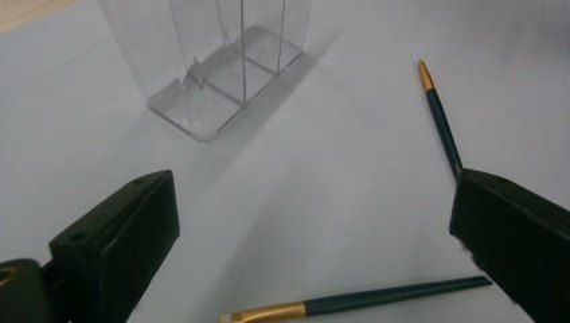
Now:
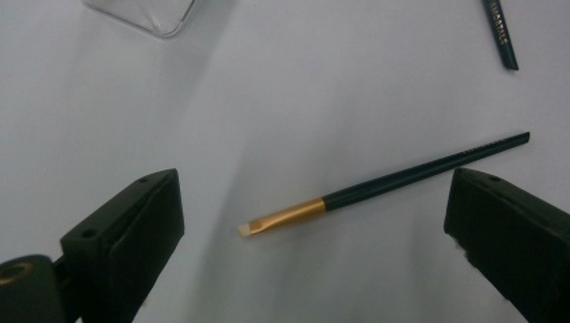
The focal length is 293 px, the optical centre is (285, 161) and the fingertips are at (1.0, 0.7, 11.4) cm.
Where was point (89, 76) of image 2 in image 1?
[129, 157]
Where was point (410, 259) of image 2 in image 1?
out of view
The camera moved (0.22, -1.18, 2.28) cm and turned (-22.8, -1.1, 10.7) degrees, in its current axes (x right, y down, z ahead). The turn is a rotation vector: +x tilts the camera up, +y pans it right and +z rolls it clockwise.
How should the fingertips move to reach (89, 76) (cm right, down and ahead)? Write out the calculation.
Match in image 1: (129, 157)
Lens distortion: small
Without the rotation = (129, 157) rotated by (22.8, 1.1, -10.7) degrees = (117, 67)
Disparity in x = 117 - 89 = 28 px
Pixels from centre = 117 - 285 = -168 px
Depth = (focal length * move right - pixels from centre * move ahead) / disparity = (293 * 0.22 - (-168) * 2.28) / 28 = (64.46 - (-383.04)) / 28 = 447.5 / 28 = 16.0 cm
Right of the camera = (x - centre x) * depth / focal length = (89 - 285) * 16.0 / 293 = -10.7 cm
Down from the camera = (y - centre y) * depth / focal length = (76 - 161) * 16.0 / 293 = -4.6 cm
From the fingertips = (right, down, depth) - fingertips = (-10.7, -4.6, 16.0) - (1.0, 0.7, 11.4) = (-11.7, -5.3, 4.6) cm
Would closing now pinch that exact spot? no
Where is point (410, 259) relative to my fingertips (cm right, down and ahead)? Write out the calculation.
Match in image 1: out of view, so can't triangulate
Estimated depth: about 13.5 cm
Right of the camera = (x - centre x) * depth / focal length = (410 - 285) * 13.5 / 293 = 5.8 cm
Down from the camera = (y - centre y) * depth / focal length = (259 - 161) * 13.5 / 293 = 4.5 cm
From the fingertips = (right, down, depth) - fingertips = (5.8, 4.5, 13.5) - (1.0, 0.7, 11.4) = (4.8, 3.8, 2.1) cm
Would closing now pinch that exact spot? no
